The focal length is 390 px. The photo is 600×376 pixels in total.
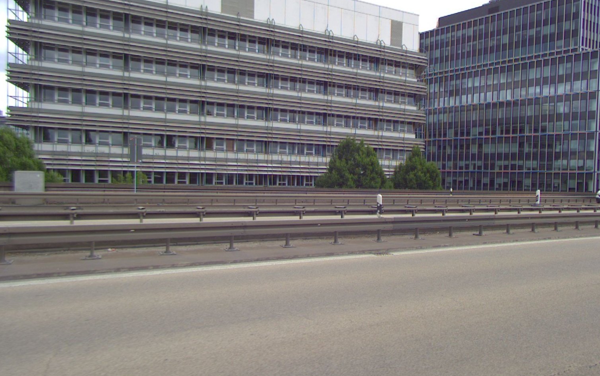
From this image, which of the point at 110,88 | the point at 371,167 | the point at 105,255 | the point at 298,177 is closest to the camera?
the point at 105,255

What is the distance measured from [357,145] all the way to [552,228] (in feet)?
83.1

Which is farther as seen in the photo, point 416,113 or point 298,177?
point 298,177

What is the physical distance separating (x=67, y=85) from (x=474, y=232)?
4663cm

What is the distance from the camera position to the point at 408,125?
202 feet

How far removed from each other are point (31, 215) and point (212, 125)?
41.5 meters

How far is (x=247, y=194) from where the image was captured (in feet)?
77.6

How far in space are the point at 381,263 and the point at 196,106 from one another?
4571 cm

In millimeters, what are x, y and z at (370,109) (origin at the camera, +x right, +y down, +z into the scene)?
(10351, -11002, 56875)

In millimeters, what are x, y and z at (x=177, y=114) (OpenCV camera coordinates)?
(-14820, -8579, 48680)

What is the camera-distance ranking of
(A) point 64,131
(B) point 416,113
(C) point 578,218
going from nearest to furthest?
1. (C) point 578,218
2. (A) point 64,131
3. (B) point 416,113

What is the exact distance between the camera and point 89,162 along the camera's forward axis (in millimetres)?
44196

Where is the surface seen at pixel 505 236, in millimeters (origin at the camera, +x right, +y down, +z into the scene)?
(6102, 1378, 11336)

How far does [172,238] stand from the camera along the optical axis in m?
8.86

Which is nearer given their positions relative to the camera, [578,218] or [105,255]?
[105,255]

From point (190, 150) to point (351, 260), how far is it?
4441cm

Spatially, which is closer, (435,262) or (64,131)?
(435,262)

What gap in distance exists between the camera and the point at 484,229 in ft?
41.2

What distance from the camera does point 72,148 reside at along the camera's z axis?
44886mm

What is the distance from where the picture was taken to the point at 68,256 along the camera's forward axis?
7522mm

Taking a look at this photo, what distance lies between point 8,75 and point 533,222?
48729mm

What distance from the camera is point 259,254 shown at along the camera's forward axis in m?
8.16

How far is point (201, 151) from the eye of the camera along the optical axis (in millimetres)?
49881
